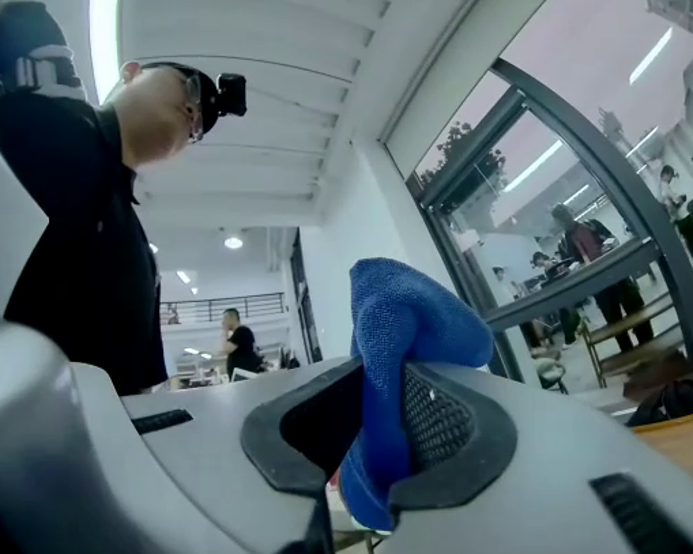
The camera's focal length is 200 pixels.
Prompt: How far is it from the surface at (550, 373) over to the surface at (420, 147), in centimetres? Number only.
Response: 190.4

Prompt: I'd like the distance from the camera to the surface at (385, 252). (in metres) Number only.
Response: 1.205

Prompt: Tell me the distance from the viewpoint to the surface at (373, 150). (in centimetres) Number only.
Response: 138.7

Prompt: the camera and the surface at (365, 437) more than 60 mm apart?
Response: yes

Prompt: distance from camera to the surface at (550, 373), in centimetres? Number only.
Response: 101.4

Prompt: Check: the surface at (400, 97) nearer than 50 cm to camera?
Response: no

